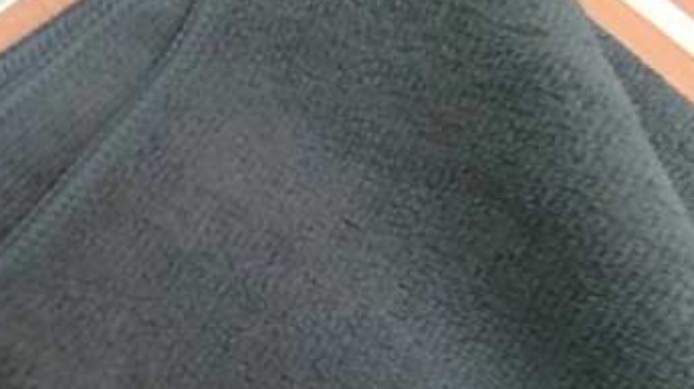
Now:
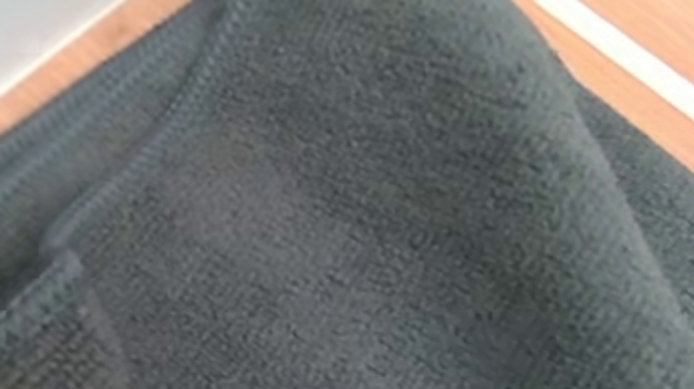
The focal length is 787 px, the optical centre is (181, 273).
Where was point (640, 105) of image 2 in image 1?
[651, 49]
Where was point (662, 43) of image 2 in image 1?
out of view
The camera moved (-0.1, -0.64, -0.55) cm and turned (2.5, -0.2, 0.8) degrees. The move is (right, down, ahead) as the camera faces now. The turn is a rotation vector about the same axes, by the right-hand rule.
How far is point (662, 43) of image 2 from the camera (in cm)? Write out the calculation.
In image 1: out of view, so can't triangulate
Depth by eye ≈ 23.6 cm
